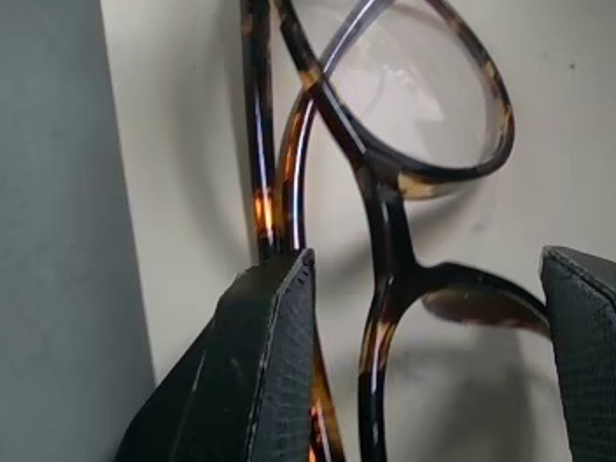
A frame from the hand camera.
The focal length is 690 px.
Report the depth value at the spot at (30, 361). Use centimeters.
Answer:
7.3 cm
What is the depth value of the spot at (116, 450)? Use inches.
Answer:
3.1 in
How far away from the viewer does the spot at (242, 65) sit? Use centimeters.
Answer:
12.4 cm
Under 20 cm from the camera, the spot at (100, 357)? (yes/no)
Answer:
Yes
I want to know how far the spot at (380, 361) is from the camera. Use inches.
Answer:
4.0 in
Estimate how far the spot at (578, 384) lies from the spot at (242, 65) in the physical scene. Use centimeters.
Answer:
7.8 cm
